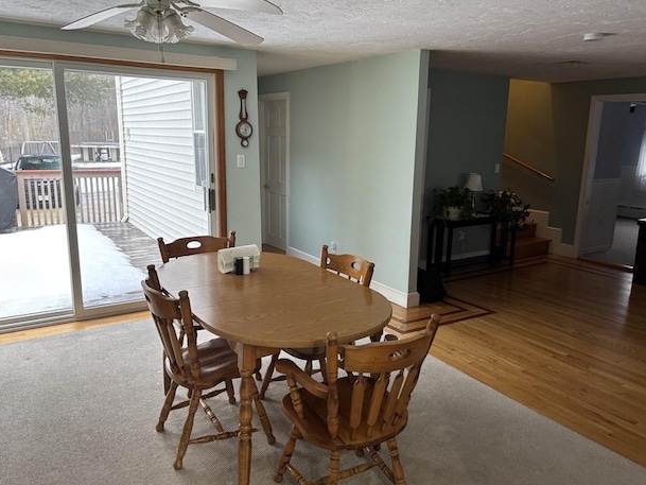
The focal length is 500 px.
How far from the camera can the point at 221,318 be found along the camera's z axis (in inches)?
81.8

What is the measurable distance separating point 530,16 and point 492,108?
3221 millimetres

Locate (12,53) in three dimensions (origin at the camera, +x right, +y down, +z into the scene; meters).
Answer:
(-2.17, -1.32, 3.47)

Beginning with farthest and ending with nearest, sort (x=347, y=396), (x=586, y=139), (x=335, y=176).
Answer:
(x=586, y=139), (x=335, y=176), (x=347, y=396)

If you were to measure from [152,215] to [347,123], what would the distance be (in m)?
2.12

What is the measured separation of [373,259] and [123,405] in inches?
108

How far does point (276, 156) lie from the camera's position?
648cm

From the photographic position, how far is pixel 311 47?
411 centimetres

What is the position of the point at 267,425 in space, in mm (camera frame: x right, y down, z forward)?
(-272, 900, 2469)

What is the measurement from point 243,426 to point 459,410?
1406 millimetres

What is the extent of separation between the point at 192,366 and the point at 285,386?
1.01 m

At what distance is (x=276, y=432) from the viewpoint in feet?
8.59

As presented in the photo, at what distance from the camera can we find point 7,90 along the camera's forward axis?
11.9 ft

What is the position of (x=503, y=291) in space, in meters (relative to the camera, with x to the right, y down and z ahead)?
(1.87, 0.50, 5.16)

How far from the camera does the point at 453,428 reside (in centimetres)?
269

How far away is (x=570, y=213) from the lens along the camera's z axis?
21.8 feet

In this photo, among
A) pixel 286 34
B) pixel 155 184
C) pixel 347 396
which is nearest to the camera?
pixel 347 396

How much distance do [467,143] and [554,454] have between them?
4.06 m

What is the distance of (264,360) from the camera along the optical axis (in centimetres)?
343

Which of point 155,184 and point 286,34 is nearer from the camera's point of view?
point 286,34

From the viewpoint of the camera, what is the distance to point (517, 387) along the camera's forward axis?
10.3ft

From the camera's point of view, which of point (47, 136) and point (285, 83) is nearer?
point (47, 136)

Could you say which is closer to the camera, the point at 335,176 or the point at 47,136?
the point at 47,136
